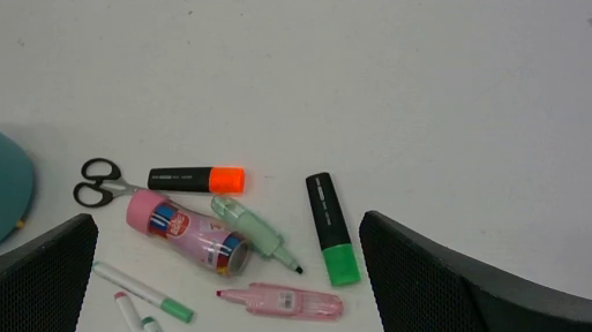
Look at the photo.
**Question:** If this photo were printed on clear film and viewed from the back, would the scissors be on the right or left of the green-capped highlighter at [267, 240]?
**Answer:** Right

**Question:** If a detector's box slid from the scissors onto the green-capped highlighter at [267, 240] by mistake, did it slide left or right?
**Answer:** Right

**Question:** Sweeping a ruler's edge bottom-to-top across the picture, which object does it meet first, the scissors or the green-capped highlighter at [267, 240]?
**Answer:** The green-capped highlighter

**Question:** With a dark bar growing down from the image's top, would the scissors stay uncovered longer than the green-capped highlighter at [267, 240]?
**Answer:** No

